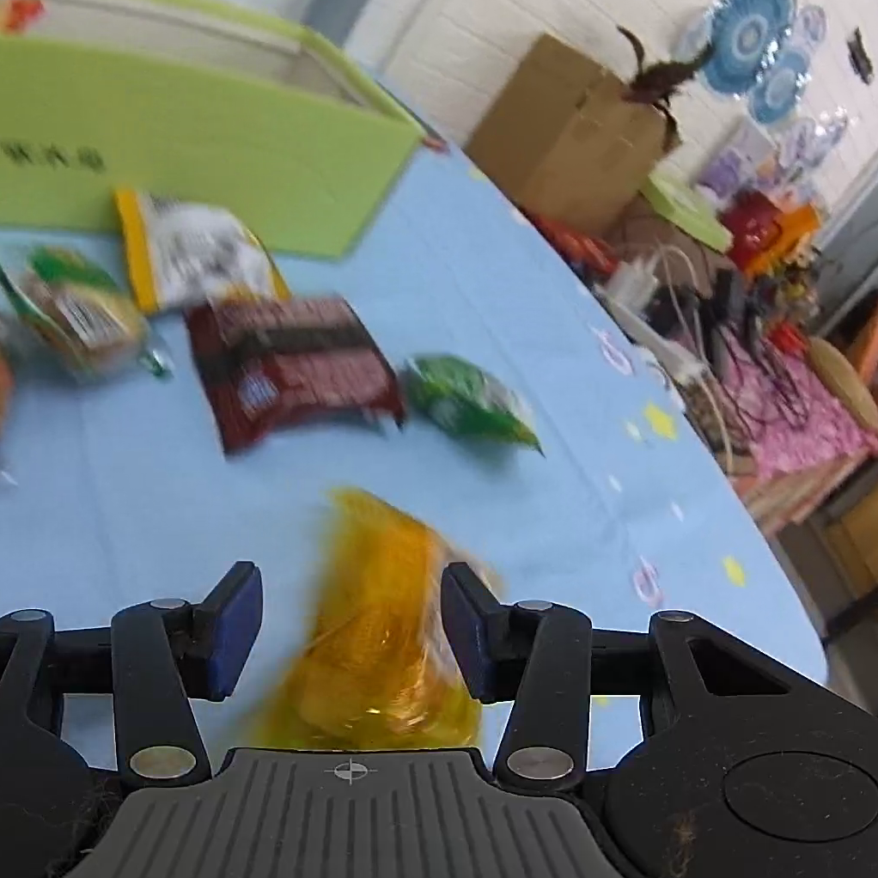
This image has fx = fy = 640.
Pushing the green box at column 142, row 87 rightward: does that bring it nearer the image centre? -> yes
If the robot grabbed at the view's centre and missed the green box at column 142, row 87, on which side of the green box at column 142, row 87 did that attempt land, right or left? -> right
